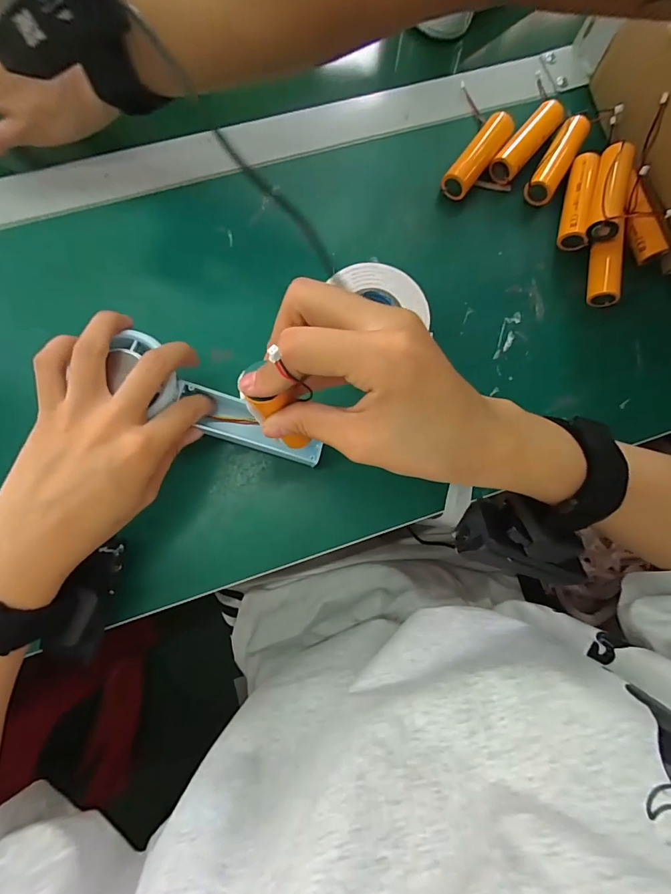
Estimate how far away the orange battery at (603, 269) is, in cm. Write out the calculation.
Edge pixels: (619, 221), (613, 305)
Physical size ≈ 6.5 cm
Apparent size = √((619 − 613)² + (305 − 221)²) = 84 px
Focal length ≈ 410 px
Distance = focal length × physical size ÷ apparent size = 410 × 6.5 ÷ 84 = 31.7 cm
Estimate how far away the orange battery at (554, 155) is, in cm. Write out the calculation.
Edge pixels: (584, 115), (530, 205)
Physical size ≈ 8.5 cm
Apparent size = √((584 − 530)² + (205 − 115)²) = 105 px
Distance = focal length × physical size ÷ apparent size = 410 × 8.5 ÷ 105 = 33.2 cm
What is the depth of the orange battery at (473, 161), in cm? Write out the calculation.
Edge pixels: (510, 115), (445, 197)
Physical size ≈ 8.3 cm
Apparent size = √((510 − 445)² + (197 − 115)²) = 105 px
Distance = focal length × physical size ÷ apparent size = 410 × 8.3 ÷ 105 = 32.4 cm
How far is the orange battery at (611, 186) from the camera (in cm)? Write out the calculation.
Edge pixels: (620, 141), (600, 240)
Physical size ≈ 7.6 cm
Apparent size = √((620 − 600)² + (240 − 141)²) = 101 px
Distance = focal length × physical size ÷ apparent size = 410 × 7.6 ÷ 101 = 30.9 cm
